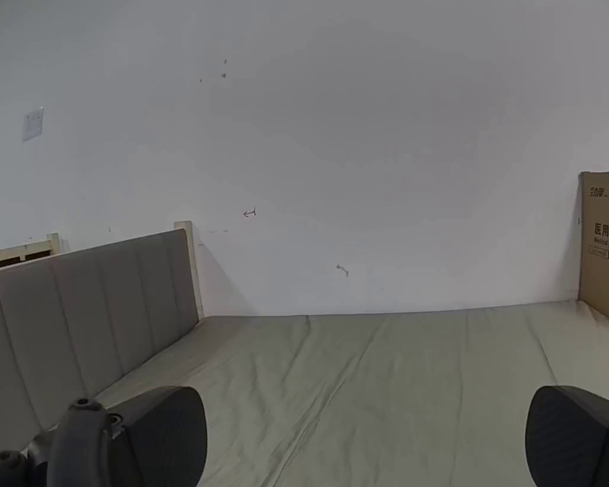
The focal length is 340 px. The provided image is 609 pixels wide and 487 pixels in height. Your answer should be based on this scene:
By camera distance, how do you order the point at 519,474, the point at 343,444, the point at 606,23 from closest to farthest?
the point at 519,474
the point at 343,444
the point at 606,23

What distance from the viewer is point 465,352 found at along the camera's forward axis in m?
0.784

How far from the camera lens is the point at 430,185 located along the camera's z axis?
1.088m

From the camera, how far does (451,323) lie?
3.233 ft

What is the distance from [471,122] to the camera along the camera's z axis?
3.338ft

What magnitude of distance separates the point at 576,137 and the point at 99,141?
6.593 ft

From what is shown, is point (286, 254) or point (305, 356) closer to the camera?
point (305, 356)

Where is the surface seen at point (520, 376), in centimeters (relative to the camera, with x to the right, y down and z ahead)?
(47.8, 30.9, 61.7)

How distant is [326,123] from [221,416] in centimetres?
96.2

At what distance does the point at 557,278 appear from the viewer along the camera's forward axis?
40.12 inches

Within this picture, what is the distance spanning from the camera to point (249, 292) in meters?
1.296

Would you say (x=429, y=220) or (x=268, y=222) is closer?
(x=429, y=220)

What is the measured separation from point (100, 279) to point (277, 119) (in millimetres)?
791

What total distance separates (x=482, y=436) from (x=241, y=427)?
452mm

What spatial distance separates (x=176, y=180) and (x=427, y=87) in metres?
1.016

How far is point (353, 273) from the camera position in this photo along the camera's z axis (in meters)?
1.197

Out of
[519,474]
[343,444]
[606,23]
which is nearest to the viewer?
[519,474]

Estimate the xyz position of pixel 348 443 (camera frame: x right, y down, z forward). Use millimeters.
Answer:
(66, 353, 524)

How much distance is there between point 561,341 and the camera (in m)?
0.718

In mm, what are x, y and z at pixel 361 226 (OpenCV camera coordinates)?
(200, -58, 1165)

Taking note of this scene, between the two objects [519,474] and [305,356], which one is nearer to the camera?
[519,474]

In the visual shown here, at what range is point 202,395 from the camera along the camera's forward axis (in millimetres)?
728

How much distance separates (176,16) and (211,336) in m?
1.329
